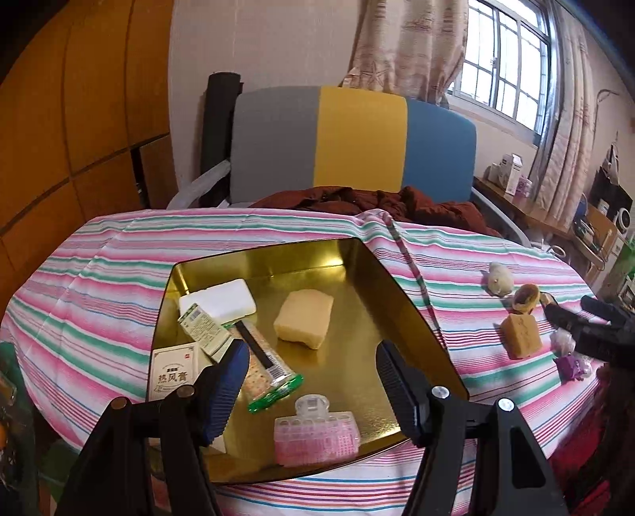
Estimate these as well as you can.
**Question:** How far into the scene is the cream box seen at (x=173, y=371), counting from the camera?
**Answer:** approx. 0.176 m

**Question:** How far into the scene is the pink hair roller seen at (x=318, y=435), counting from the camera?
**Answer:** approx. 0.157 m

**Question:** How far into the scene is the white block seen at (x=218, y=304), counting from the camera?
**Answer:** approx. 0.290 m

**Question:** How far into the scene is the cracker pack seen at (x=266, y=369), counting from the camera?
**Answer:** approx. 0.219 m

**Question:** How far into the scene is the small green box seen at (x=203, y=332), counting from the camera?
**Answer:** approx. 0.218 m

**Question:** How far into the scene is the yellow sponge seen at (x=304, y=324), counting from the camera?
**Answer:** approx. 0.255 m

